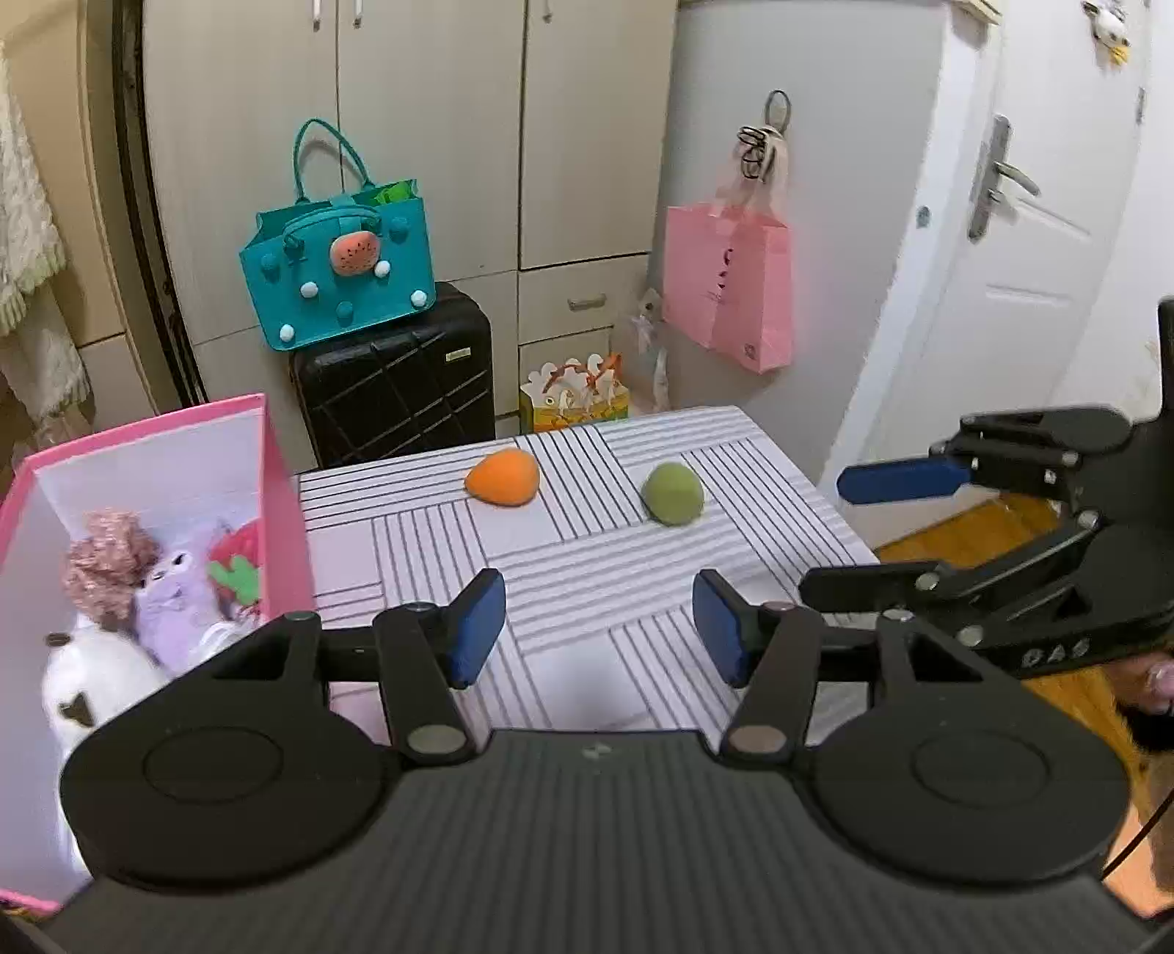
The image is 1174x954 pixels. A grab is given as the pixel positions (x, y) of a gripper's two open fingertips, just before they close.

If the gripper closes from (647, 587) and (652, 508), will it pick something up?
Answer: No

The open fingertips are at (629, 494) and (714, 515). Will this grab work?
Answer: Yes

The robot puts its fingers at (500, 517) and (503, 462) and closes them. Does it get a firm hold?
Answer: Yes

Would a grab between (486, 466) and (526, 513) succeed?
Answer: Yes

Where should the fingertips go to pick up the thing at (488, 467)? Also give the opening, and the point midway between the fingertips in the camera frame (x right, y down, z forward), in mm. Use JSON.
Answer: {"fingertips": [[441, 487], [563, 487]], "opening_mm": 90, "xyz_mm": [-66, 25, 395]}

